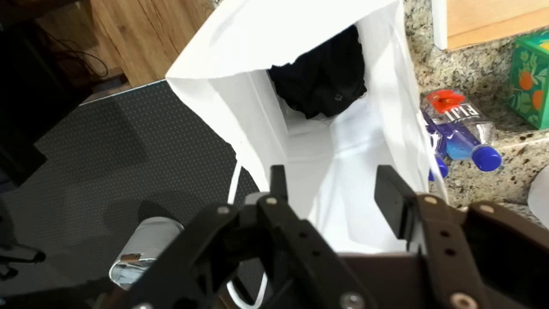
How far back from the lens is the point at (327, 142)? Roughly 46.8 centimetres
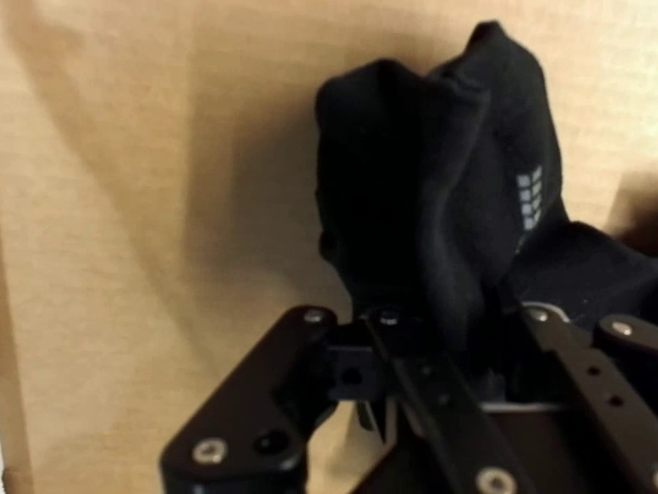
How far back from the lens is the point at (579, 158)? Roughly 16.7 centimetres
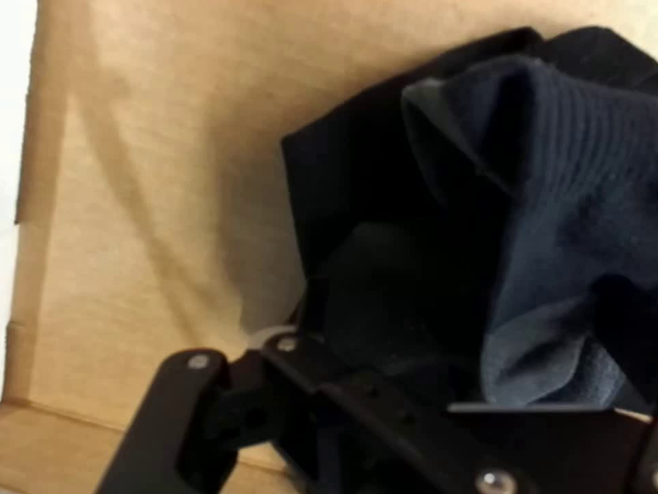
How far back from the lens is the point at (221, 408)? Roughly 11.0 centimetres
